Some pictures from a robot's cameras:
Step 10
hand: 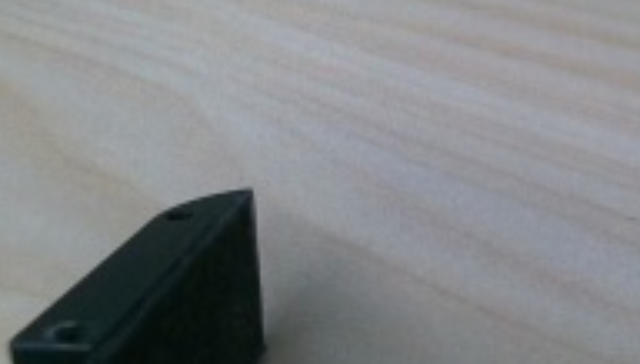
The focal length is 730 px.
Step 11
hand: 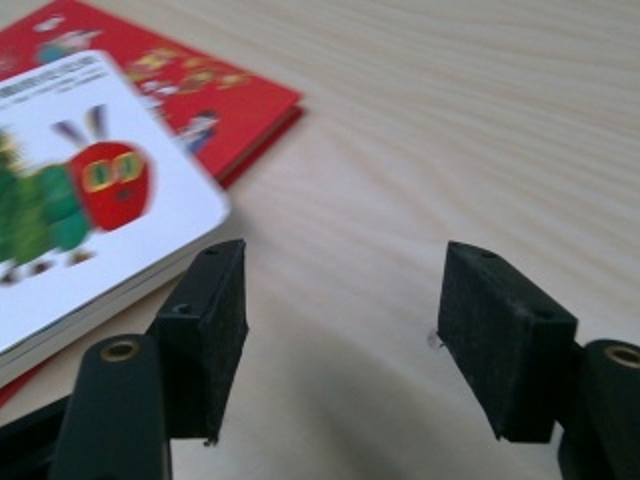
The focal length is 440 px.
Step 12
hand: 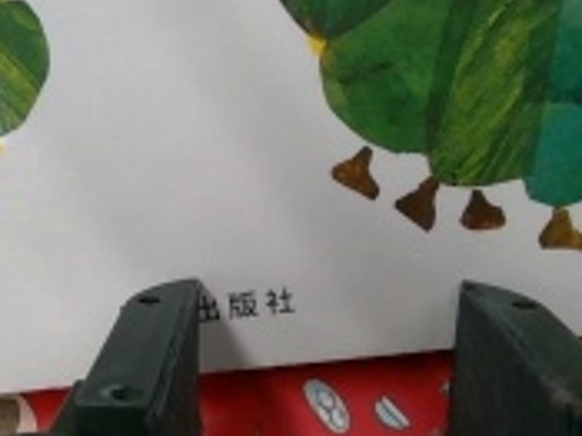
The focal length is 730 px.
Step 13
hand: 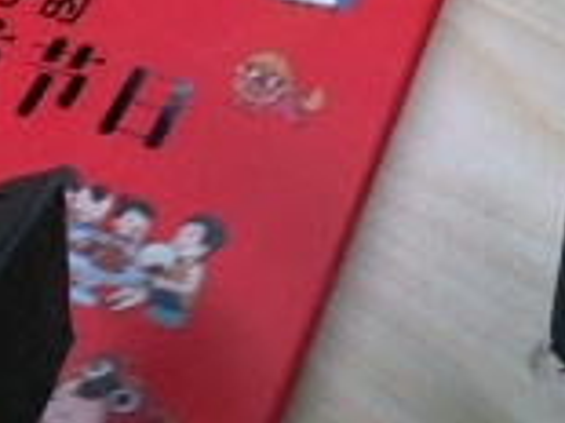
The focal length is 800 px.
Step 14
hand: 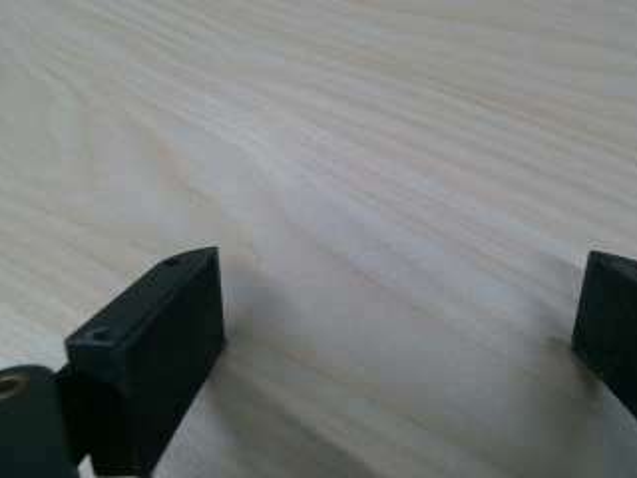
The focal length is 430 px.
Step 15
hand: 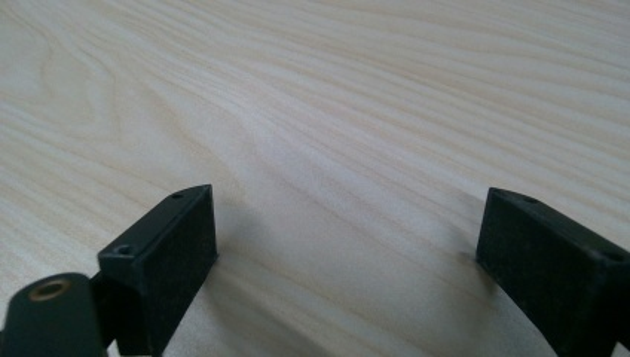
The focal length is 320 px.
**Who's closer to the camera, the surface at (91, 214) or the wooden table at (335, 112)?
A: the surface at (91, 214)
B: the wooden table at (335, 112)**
A

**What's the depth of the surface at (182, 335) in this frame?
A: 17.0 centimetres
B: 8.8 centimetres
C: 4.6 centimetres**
B

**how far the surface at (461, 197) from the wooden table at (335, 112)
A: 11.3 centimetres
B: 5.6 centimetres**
B

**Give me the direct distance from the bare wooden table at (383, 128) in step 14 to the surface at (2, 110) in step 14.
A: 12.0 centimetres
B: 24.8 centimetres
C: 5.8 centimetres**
A

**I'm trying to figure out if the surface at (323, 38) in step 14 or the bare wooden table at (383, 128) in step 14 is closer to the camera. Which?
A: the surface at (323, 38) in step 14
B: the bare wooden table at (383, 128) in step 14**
B

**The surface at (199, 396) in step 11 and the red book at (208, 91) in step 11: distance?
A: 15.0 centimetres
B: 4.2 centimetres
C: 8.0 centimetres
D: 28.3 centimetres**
A

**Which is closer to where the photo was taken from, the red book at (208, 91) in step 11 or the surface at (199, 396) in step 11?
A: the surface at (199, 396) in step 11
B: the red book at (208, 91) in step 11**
A

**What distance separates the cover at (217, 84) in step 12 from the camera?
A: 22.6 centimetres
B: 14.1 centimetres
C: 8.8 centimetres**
C

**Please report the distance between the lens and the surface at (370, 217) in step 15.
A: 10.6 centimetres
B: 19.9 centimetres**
A

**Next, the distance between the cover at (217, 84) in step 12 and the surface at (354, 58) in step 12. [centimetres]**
1.6 centimetres

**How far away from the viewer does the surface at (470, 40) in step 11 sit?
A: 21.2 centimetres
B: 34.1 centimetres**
A

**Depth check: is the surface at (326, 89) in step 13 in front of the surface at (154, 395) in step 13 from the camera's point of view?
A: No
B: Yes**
A

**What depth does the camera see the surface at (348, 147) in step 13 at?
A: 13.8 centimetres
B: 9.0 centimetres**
A

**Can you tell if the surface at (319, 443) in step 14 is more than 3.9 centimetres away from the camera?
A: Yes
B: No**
A

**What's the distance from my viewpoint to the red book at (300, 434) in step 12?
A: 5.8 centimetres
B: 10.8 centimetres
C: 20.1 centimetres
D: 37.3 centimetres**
B

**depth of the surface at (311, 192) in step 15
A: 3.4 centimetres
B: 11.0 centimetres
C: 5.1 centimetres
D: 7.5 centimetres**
B

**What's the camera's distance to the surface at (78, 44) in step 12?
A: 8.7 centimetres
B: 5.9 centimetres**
A

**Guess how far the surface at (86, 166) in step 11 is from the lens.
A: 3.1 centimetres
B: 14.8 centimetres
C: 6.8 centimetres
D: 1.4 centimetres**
B

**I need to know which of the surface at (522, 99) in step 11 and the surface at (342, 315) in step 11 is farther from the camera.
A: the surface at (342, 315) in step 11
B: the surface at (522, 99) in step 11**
B

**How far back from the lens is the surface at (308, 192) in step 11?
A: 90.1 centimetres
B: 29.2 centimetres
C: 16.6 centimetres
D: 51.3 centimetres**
C

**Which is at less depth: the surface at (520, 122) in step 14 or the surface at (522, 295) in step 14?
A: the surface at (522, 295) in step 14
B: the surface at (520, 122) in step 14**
A

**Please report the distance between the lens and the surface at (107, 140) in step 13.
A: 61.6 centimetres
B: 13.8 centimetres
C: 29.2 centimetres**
B

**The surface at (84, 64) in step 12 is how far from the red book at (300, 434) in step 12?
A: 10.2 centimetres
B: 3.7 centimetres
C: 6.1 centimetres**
C

